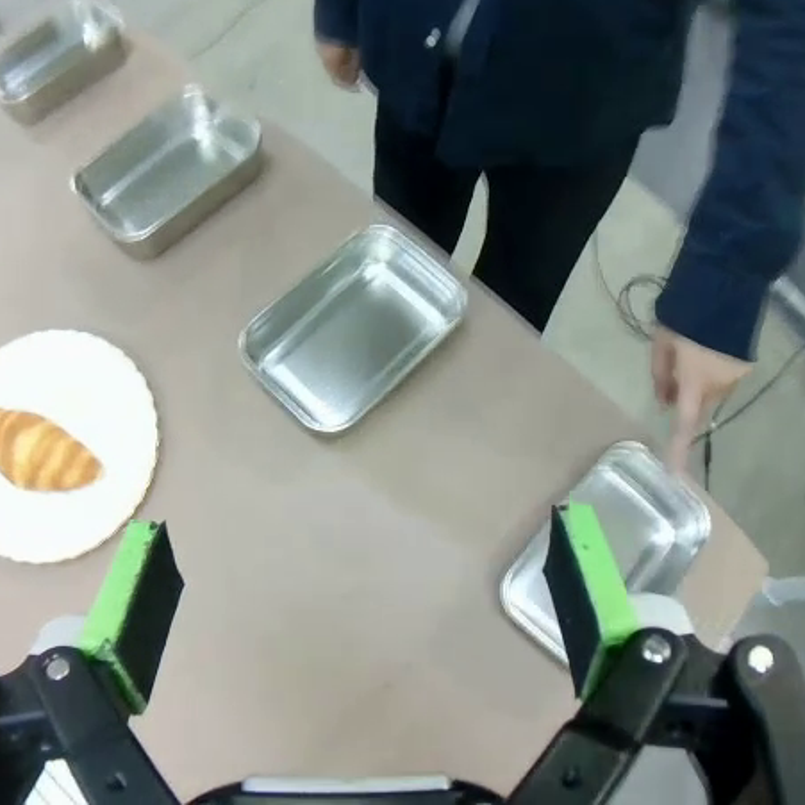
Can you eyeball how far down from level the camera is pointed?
71°
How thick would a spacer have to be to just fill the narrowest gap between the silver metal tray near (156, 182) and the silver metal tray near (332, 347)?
126 millimetres
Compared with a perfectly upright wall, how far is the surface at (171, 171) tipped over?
88°
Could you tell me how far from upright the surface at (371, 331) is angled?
88°
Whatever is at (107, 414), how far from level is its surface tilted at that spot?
7°
